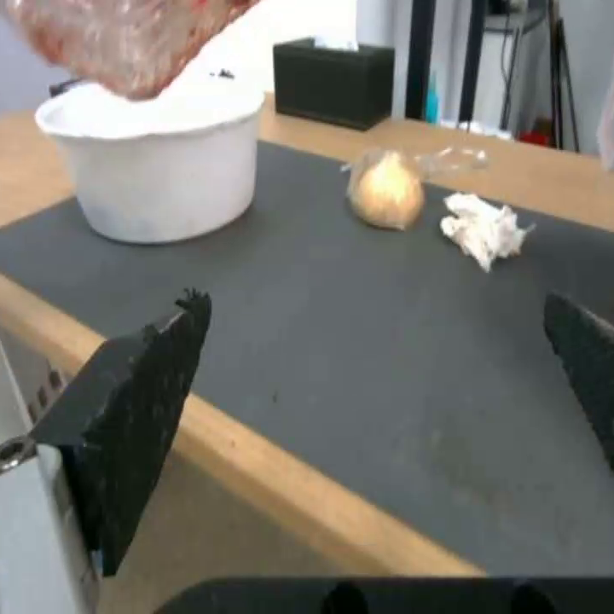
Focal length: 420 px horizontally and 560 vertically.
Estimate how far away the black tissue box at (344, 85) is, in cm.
79.0
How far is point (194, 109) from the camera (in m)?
0.56
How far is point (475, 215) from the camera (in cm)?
43.9
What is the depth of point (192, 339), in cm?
11.3
